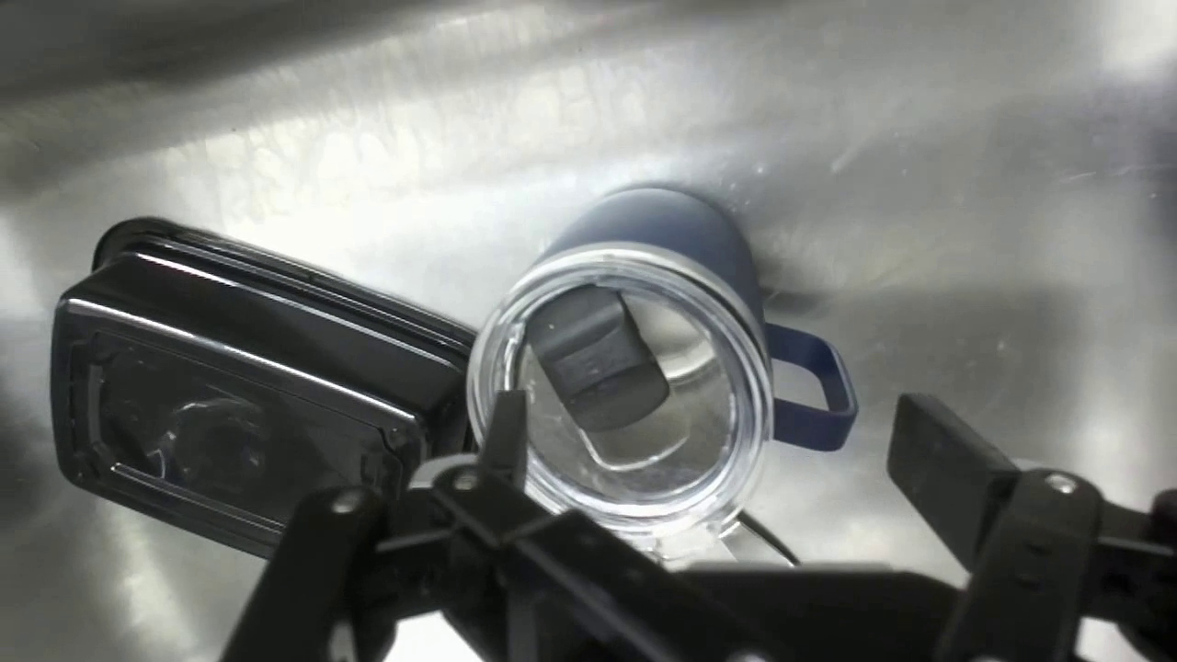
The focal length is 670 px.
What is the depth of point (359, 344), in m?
0.300
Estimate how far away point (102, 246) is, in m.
0.332
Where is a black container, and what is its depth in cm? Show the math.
Position in the image: (258, 394)
Opposite edges: (53, 327), (419, 461)
Size in the image = sqrt((419 - 53)**2 + (461 - 327)**2) = 390 px
True size ~ 17.1 cm
Distance = focal length * true size / size in the image = 670 * 17.1 / 390 = 29.4 cm
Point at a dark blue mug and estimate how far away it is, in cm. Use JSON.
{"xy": [675, 221], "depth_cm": 22.6}
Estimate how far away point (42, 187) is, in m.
0.327
